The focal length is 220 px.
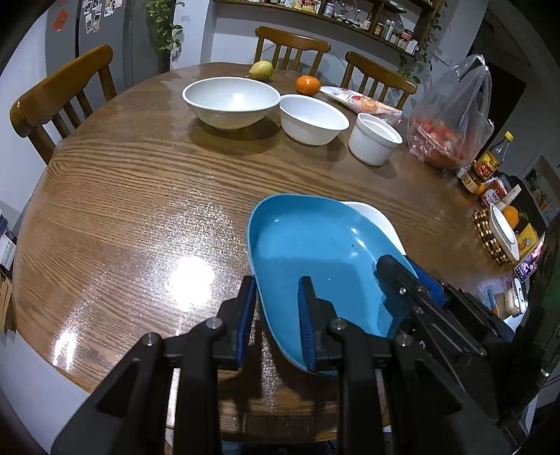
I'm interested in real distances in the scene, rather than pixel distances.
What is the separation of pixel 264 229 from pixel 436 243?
0.908 feet

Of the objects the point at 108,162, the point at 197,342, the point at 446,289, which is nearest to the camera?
the point at 197,342

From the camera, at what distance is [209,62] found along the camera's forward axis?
1116 mm

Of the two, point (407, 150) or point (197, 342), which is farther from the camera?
point (407, 150)

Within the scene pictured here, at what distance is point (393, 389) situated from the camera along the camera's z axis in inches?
2.10

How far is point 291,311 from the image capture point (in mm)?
129

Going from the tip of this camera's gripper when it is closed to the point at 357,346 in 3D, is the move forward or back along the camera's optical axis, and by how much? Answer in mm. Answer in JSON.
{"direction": "back", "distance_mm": 65}

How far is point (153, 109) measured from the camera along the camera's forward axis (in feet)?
0.971

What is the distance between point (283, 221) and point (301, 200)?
24 millimetres

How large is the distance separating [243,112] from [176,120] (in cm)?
14.3

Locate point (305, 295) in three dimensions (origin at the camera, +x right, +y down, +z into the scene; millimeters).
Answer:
(12, 33, 101)

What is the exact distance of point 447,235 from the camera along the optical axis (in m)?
0.289

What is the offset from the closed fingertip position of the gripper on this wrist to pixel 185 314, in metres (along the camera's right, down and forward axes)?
(-0.074, 0.032, 0.015)

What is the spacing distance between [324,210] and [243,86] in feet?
0.891

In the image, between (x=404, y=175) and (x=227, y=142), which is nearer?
(x=227, y=142)

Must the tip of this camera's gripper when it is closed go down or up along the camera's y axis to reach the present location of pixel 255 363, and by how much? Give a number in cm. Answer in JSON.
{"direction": "down", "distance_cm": 6.6}

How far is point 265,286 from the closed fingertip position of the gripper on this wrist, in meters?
0.010

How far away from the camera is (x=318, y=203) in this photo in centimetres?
17.8

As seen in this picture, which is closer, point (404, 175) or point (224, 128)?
point (224, 128)

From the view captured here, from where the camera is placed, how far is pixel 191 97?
0.254m

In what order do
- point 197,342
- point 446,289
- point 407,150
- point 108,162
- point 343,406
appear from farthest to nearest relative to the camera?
1. point 407,150
2. point 108,162
3. point 446,289
4. point 197,342
5. point 343,406

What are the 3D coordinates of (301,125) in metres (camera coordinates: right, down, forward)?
(0.028, -0.141, 0.266)

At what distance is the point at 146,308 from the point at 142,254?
1.96 inches

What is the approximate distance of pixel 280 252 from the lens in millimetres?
151

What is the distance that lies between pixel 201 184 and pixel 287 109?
201mm

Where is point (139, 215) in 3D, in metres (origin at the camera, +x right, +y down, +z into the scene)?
(-0.143, -0.013, 0.181)

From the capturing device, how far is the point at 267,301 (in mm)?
127
